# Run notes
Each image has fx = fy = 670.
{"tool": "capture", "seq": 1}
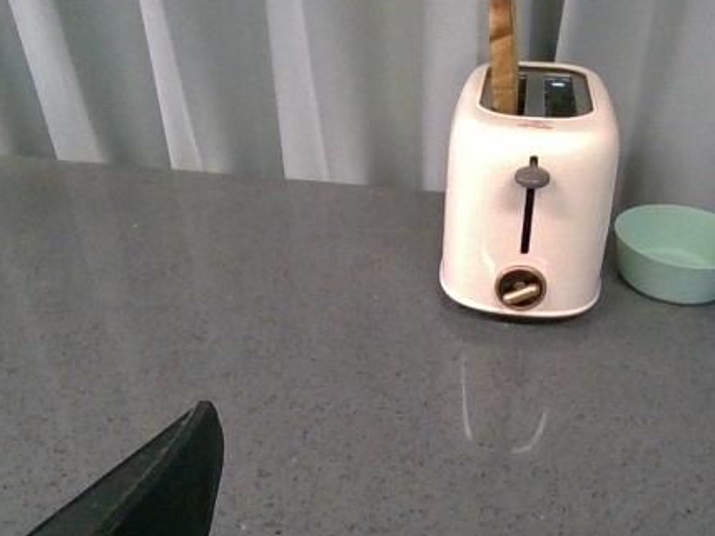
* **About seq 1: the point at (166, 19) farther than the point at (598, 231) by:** 23.9 cm.
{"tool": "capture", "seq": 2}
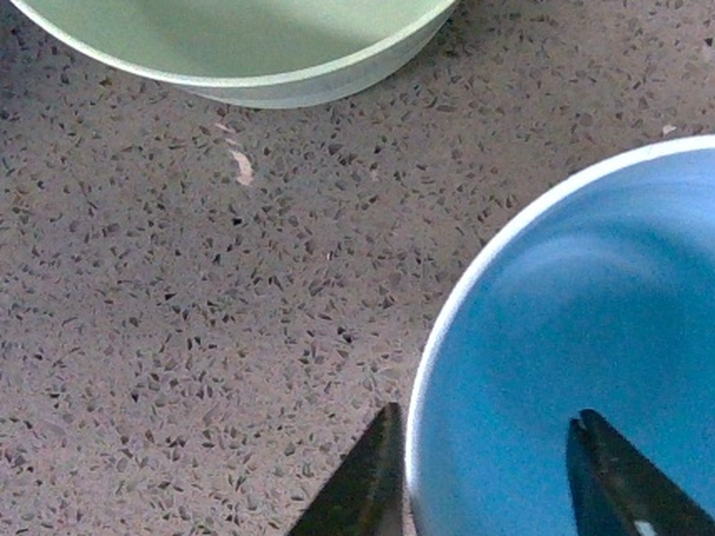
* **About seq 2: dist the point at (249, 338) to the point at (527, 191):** 7.9 cm.
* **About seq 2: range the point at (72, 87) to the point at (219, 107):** 3.8 cm.
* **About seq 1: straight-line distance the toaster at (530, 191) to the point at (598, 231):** 7.2 cm.
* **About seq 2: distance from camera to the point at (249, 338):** 16.8 cm.
